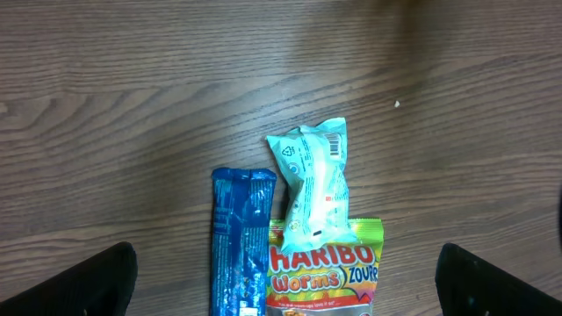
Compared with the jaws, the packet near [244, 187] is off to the left.
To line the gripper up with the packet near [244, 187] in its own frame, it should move 3.5 centimetres to the left and 7.3 centimetres down.
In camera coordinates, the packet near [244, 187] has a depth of 27.3 centimetres.
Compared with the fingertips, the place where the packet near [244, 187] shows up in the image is higher.
